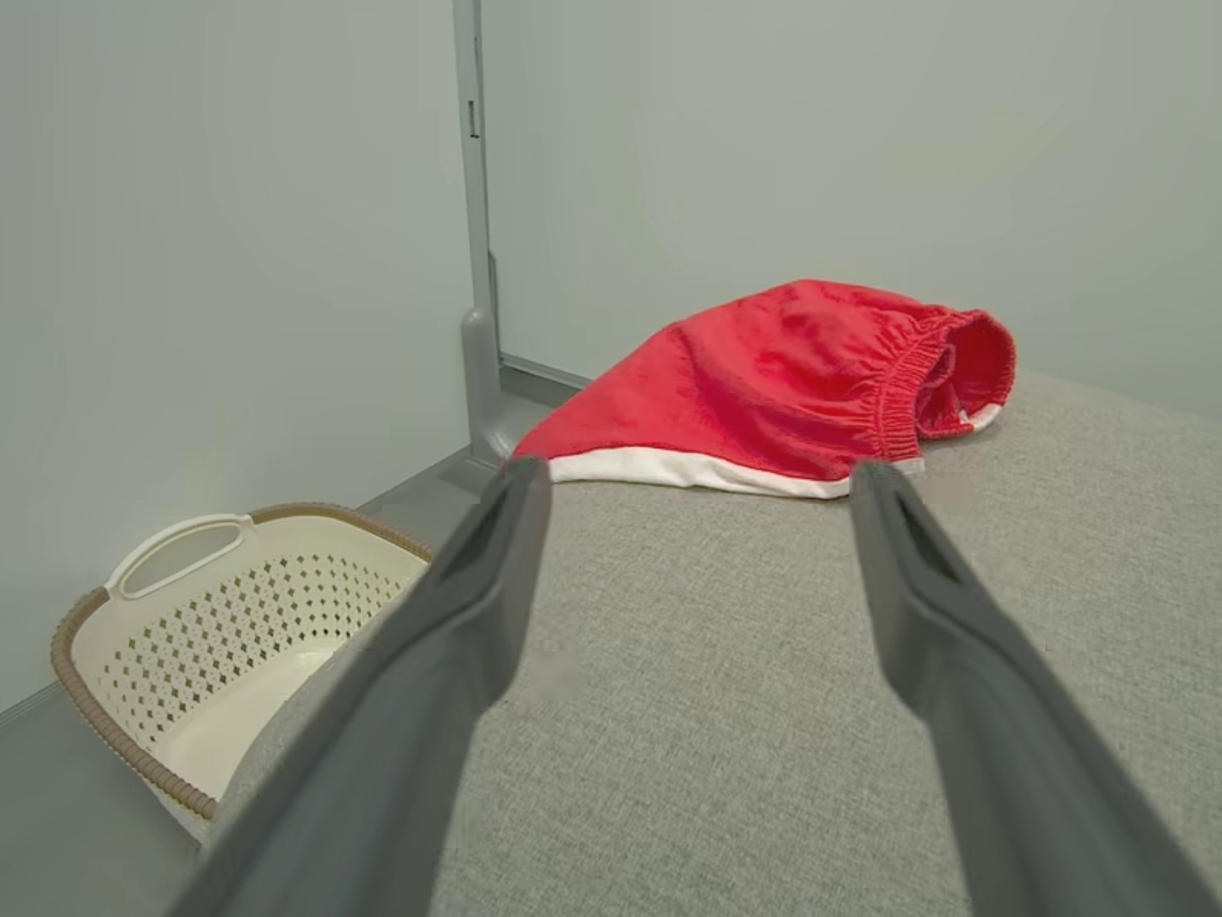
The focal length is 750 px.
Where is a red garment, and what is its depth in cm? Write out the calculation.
Location: (795, 384)
Edge pixels: (604, 374), (1002, 401)
Size in the image = √((1002 - 604)² + (401 - 374)²) = 399 px
Actual size ≈ 22.8 cm
Distance from the camera = focal length · actual size / size in the image = 750 · 22.8 / 399 = 42.9 cm
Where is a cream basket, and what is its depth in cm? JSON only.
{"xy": [181, 653], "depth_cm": 62.1}
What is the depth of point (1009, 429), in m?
0.427
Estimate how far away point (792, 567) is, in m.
0.319
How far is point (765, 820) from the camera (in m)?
0.229
